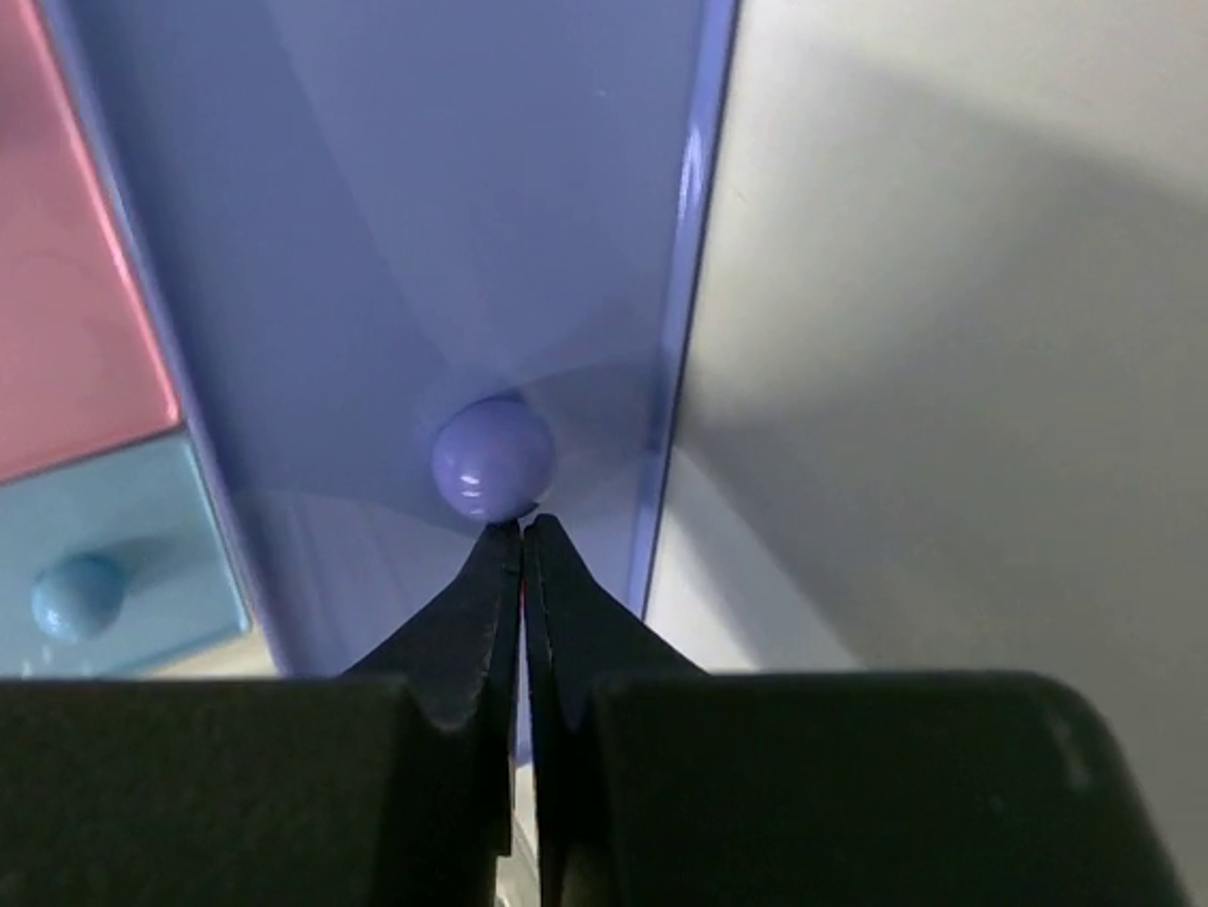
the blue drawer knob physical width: 2.0 centimeters
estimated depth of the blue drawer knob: 13.0 centimeters
